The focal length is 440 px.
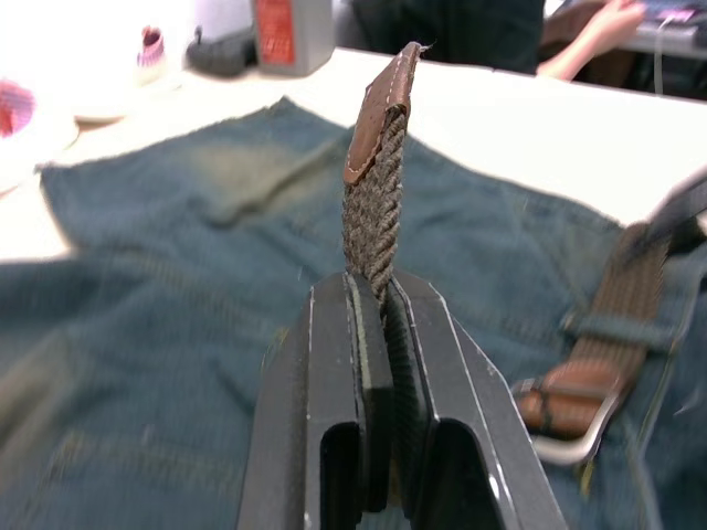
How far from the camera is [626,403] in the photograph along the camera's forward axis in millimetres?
196

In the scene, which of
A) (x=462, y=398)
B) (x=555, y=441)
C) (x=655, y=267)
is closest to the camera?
(x=462, y=398)

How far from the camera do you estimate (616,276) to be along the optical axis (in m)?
0.25

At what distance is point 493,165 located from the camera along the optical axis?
41.8 cm

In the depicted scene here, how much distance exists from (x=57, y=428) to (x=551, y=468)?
21.8 centimetres

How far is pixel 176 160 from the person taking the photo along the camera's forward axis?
419mm

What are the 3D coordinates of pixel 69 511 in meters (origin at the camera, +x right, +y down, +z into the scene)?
(-0.114, 0.100, 0.176)

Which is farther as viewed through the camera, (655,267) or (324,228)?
(324,228)

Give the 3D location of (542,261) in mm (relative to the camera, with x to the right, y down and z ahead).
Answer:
(129, -2, 295)

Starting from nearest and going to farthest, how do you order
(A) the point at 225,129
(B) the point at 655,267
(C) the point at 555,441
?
(C) the point at 555,441, (B) the point at 655,267, (A) the point at 225,129

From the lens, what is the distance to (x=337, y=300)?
7.7cm

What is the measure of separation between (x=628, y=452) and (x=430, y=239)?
6.97 inches

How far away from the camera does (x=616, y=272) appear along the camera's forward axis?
0.819 feet

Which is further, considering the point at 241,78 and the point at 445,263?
the point at 241,78

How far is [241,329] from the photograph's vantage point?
9.79 inches

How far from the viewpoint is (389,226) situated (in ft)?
0.28

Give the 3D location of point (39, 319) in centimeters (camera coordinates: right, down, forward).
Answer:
(-17.9, 3.2, 25.0)

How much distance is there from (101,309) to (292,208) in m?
0.15

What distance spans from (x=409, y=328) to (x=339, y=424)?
0.069 ft

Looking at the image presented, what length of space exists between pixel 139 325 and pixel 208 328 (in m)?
0.04

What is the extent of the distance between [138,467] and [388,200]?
0.17 meters

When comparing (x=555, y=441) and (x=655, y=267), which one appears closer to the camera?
(x=555, y=441)

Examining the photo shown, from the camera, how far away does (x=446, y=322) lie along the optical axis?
72 millimetres
